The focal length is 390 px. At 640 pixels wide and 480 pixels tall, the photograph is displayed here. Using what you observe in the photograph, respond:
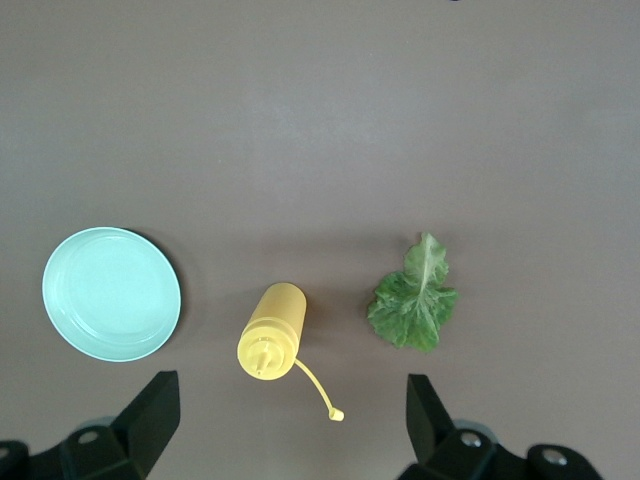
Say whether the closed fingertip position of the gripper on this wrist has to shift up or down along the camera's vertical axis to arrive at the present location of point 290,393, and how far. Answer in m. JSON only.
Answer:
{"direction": "down", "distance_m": 0.172}

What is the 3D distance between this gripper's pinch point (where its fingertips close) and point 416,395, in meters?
0.054

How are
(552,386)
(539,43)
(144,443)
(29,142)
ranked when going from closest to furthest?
(144,443) → (539,43) → (29,142) → (552,386)

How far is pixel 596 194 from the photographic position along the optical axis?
52.6 cm

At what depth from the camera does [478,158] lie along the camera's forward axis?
52.3 cm

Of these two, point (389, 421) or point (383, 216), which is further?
point (389, 421)

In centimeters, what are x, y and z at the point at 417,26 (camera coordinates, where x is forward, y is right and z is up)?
(49.7, 12.3, 27.8)

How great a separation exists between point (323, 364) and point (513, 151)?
1.326 ft

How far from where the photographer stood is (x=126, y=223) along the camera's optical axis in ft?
1.813

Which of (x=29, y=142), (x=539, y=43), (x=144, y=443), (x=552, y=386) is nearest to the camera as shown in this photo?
(x=144, y=443)

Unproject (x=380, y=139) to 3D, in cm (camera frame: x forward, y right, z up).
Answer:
(52.2, 7.8, 13.8)

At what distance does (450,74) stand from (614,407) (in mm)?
548

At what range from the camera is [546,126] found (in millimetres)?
513

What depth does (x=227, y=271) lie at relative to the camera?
56.0 centimetres

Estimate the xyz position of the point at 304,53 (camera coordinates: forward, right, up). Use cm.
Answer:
(50.7, -2.4, 24.8)

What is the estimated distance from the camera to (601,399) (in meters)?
0.577

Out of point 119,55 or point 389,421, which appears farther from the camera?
point 389,421

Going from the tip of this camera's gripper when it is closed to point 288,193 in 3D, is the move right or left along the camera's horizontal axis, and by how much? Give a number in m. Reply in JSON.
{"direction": "left", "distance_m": 0.036}

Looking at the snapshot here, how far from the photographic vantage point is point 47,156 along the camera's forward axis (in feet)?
1.770

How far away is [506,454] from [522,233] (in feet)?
1.620

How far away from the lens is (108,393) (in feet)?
1.963

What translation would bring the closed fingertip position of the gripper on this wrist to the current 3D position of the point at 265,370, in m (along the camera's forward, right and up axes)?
(0.228, -0.047, -0.071)

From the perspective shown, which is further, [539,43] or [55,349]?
[55,349]

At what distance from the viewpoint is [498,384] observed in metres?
0.578

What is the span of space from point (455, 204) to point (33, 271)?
0.621m

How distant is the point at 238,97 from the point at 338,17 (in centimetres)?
16.6

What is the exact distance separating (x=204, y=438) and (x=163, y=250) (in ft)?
1.003
